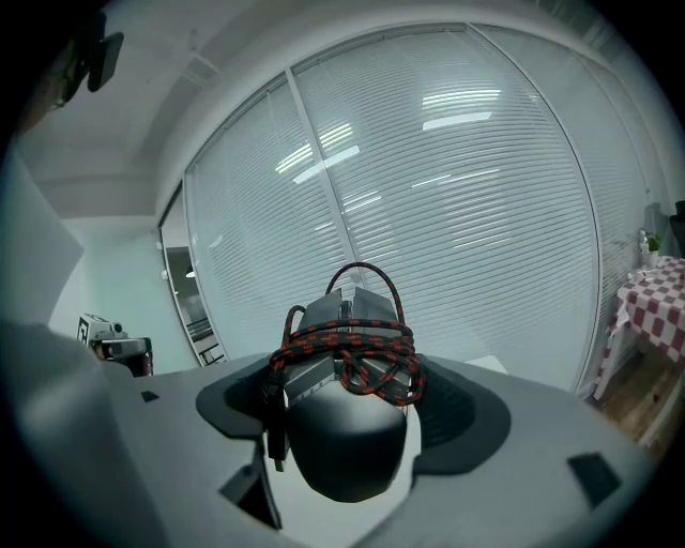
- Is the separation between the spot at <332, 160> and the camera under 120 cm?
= Yep
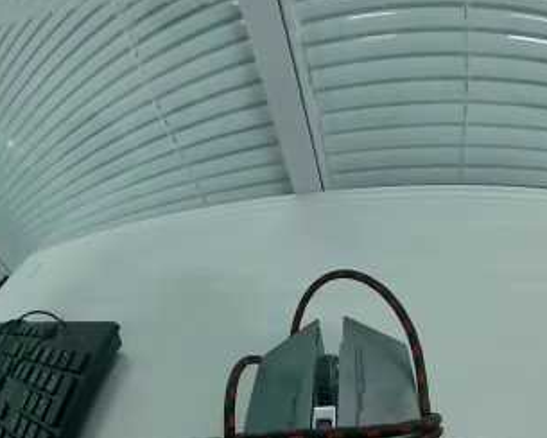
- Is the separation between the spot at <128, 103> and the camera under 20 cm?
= Nope
